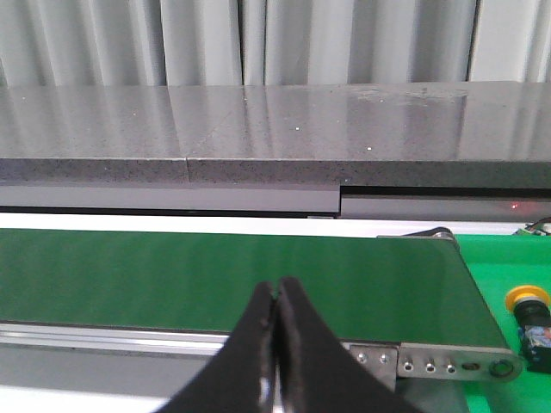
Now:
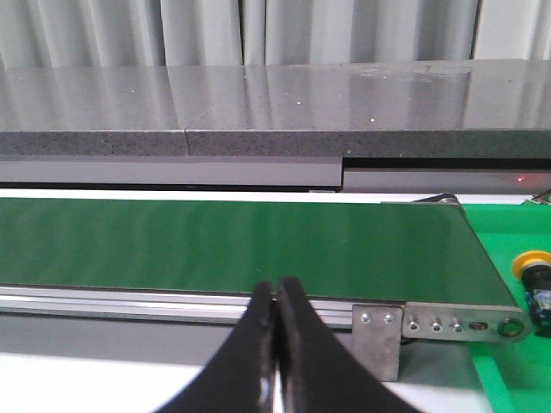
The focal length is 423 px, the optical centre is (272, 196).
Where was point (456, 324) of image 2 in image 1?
[449, 365]
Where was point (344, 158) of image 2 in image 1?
[342, 186]
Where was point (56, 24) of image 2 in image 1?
[59, 44]
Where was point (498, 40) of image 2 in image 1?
[493, 63]
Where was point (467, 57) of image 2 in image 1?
[463, 78]
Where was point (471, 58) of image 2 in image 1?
[466, 79]
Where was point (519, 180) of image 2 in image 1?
[514, 208]
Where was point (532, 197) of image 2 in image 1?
[525, 226]
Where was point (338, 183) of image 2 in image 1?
[336, 209]
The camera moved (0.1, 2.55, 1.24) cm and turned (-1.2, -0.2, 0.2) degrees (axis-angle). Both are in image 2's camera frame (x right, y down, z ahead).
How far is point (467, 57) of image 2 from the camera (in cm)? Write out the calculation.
Match in image 1: (463, 78)
Lens distortion: small
Without the rotation = (463, 78) rotated by (1.2, 0.2, -0.2) degrees = (466, 68)
Shift in y = 68 - 57 = 11 px
Pixels from centre = 68 - 196 = -128 px
Depth = (focal length · move down - pixels from centre · move ahead) / shift = (423 · 2.55 - (-128) · 1.24) / 11 = (1078.65 - (-158.72)) / 11 = 1237.37 / 11 = 112.5 cm
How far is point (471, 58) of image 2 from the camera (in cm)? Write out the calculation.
Match in image 1: (466, 79)
Lens distortion: small
Without the rotation = (466, 79) rotated by (1.2, 0.2, -0.2) degrees = (469, 69)
Shift in y = 69 - 58 = 11 px
Pixels from centre = 69 - 196 = -127 px
Depth = (focal length · move down - pixels from centre · move ahead) / shift = (423 · 2.55 - (-127) · 1.24) / 11 = (1078.65 - (-157.48)) / 11 = 1236.13 / 11 = 112.4 cm
